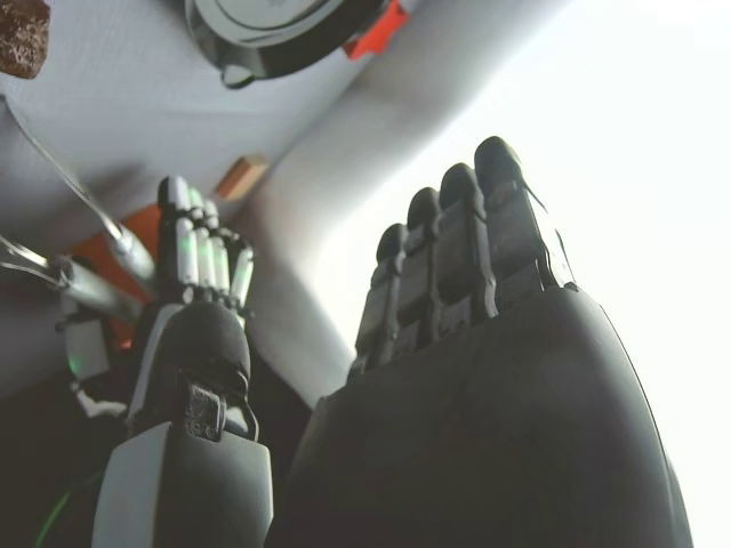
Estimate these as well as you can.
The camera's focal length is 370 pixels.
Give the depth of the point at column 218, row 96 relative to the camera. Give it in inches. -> I'd say 11.7 in.
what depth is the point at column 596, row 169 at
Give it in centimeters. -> About 40.1 cm from the camera.
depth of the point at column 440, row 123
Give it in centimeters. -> 41.9 cm.
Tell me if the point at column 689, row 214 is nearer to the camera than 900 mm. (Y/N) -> Y
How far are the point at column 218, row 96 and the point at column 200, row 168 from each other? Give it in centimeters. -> That's roughly 10.7 cm.
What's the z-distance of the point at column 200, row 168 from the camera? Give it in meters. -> About 0.383 m.
